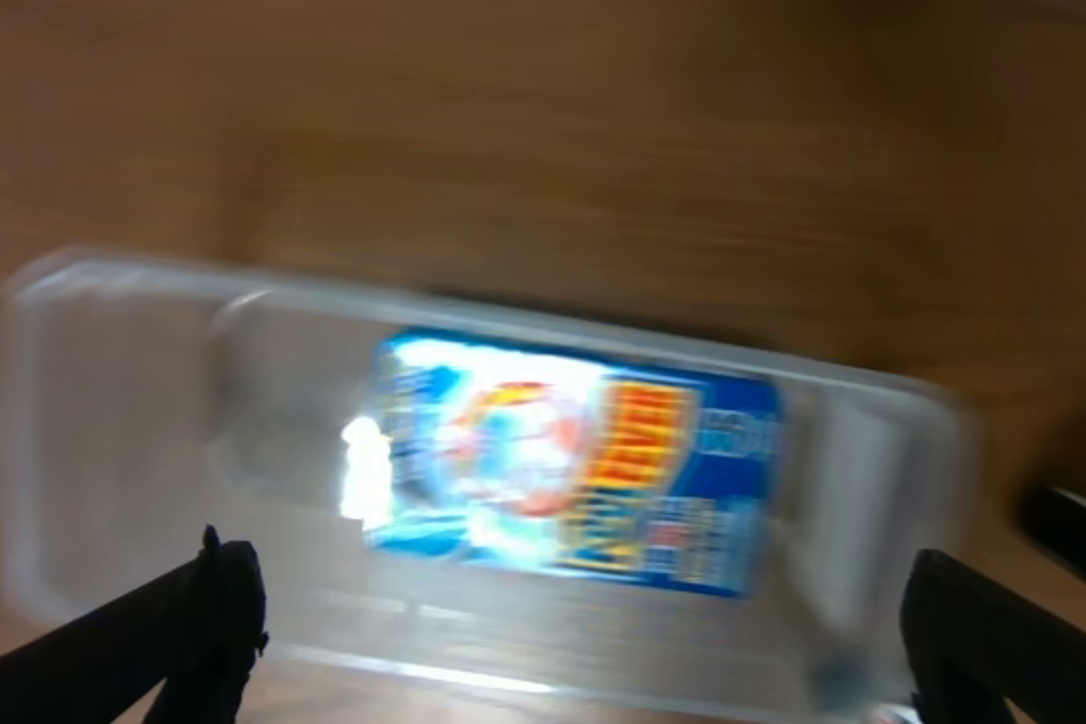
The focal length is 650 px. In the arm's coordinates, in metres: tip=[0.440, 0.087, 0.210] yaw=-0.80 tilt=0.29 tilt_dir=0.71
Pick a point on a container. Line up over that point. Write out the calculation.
Container: at (188, 375)
Where the gripper would land: (576, 380)
Error right in the picture: about -0.192 m
Error up in the picture: about -0.005 m
Picture right, in the arm's axes = (cos(yaw), sin(yaw)) = (cos(-0.80), sin(-0.80)) = (0.697, -0.717)
Picture up, in the arm's axes = (-sin(yaw), cos(yaw)) = (0.717, 0.697)
Move = error right * picture right + error up * picture up = -0.192 * (0.697, -0.717) + (-0.005) * (0.717, 0.697) = (-0.137, 0.134) m
Goal = tip + move = (0.440, 0.087) + (-0.137, 0.134) = (0.303, 0.221) m
Distance to move = sqrt((-0.137)^2 + 0.134^2) = 0.192 m
Already lined up (within 0.02 m)? 0.192 >= 0.02, so no
